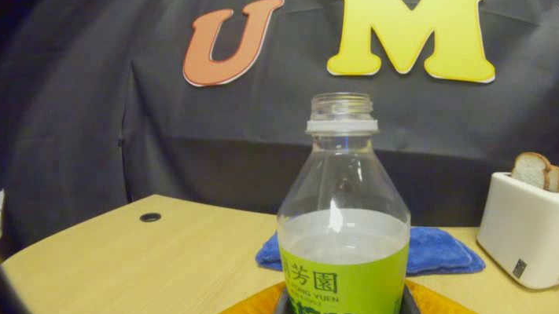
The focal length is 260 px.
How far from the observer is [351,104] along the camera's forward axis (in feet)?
0.319

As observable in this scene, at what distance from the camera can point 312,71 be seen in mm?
536

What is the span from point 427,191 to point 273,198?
0.350 m

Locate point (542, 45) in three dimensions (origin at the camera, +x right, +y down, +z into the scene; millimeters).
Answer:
(510, -297, 249)

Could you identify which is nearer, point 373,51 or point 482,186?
point 482,186

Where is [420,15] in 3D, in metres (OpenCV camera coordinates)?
(0.272, -0.363, 0.403)

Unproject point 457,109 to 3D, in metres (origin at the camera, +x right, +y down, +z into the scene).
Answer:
(0.331, -0.112, 0.387)

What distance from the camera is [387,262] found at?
0.270 feet

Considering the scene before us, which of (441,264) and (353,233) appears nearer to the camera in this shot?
(353,233)

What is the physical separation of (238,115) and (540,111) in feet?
2.265

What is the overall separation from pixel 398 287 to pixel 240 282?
282mm

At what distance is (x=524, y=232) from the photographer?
0.679ft

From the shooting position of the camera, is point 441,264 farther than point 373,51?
No

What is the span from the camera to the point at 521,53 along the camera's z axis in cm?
28.9

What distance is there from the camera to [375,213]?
0.088 m

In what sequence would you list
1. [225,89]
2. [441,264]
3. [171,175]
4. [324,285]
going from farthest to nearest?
1. [171,175]
2. [225,89]
3. [441,264]
4. [324,285]

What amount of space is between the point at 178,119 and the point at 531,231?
0.878 metres

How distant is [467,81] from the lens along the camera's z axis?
0.369 m

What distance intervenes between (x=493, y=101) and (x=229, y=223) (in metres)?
0.623

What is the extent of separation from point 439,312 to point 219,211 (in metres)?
0.590

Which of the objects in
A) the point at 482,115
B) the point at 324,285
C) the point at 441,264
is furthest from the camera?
the point at 482,115

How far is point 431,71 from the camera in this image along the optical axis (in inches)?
16.01

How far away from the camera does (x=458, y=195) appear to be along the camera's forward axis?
0.405 metres
